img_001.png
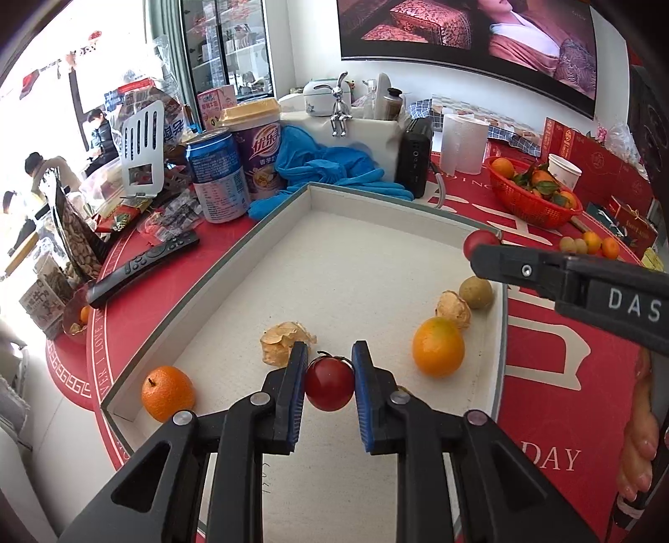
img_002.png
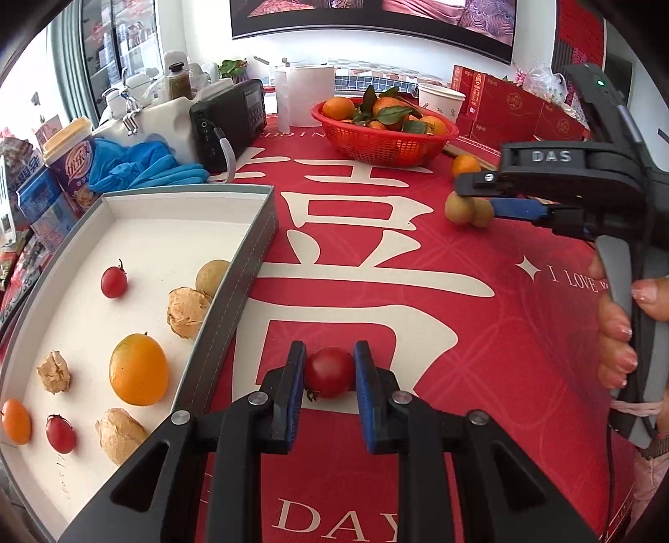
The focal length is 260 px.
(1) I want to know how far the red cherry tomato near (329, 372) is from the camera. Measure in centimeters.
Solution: 10.2 cm.
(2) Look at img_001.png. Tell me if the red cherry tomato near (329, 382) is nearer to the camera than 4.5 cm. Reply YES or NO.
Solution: NO.
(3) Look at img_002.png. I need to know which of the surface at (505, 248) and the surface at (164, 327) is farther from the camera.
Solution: The surface at (505, 248).
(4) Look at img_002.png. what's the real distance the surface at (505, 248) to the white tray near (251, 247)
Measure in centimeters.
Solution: 19.4 cm.
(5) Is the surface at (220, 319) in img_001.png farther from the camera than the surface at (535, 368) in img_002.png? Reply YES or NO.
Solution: YES.
